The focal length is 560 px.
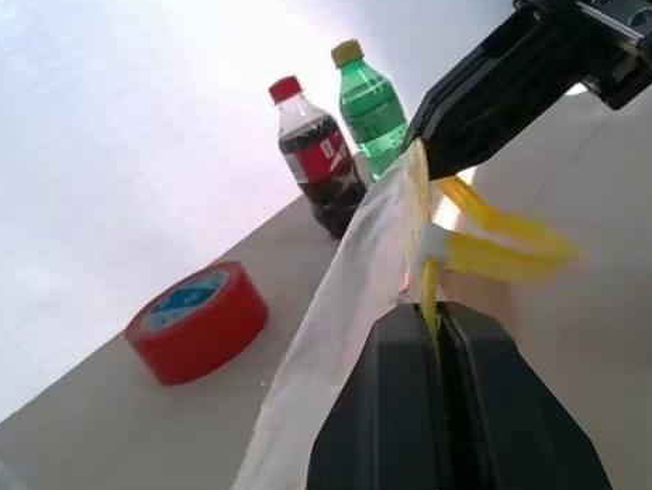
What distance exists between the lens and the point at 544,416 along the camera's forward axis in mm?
63

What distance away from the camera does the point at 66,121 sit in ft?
2.557

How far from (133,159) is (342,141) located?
1.314ft

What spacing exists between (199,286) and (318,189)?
152 mm

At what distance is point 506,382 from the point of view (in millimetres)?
67

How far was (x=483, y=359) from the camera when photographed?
7.1 centimetres

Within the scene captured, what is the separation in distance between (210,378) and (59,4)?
1.886 feet

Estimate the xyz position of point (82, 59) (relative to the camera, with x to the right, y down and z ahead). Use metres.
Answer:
(-0.324, -0.247, 0.787)

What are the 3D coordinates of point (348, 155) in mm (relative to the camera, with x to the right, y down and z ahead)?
(23, -89, 567)

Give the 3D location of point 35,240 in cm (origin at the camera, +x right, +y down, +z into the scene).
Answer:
(-38.0, -0.5, 76.5)

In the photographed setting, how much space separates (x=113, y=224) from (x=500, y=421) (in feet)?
2.735

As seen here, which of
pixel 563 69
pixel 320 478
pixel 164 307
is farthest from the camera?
pixel 164 307

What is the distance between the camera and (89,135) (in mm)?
799

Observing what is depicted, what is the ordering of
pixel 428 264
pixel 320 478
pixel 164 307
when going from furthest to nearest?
1. pixel 164 307
2. pixel 428 264
3. pixel 320 478

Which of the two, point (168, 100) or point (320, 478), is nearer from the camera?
point (320, 478)

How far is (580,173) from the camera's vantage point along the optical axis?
0.450m

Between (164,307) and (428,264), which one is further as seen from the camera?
(164,307)

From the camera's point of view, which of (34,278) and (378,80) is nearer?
(378,80)

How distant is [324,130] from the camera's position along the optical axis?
1.806 ft

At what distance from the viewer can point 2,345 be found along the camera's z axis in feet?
2.463

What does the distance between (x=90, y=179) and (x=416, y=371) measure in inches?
32.03

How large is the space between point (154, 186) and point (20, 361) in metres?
0.299

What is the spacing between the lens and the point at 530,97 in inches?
6.92
